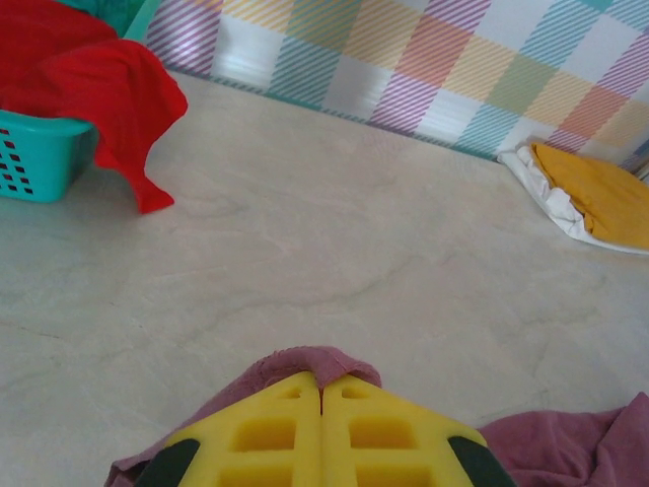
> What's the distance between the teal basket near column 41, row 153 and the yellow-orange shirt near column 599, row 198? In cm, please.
Estimated: 77.0 cm.
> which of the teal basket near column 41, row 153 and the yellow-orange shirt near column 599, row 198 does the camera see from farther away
The farther one is the yellow-orange shirt.
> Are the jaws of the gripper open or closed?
The jaws of the gripper appear to be closed, with their tips together.
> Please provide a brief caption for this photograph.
Robot gripper among colourful laundry
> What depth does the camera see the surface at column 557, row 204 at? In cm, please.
It's about 62.6 cm away.
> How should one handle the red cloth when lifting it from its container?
Grasp the red cloth by the part hanging over the rim and lift it slowly, so that the basket is not tipped or dragged.
